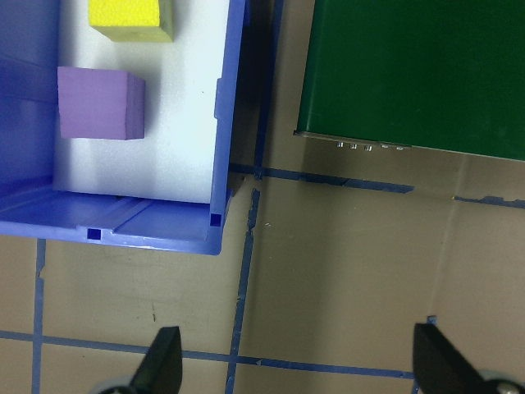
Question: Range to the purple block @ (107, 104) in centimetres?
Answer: 32.9

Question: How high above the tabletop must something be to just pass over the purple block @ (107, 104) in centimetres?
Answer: 9.4

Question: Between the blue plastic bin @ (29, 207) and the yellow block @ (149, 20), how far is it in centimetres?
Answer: 19.8

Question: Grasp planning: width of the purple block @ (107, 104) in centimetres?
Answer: 7.5

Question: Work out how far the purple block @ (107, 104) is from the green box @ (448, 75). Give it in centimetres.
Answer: 31.1

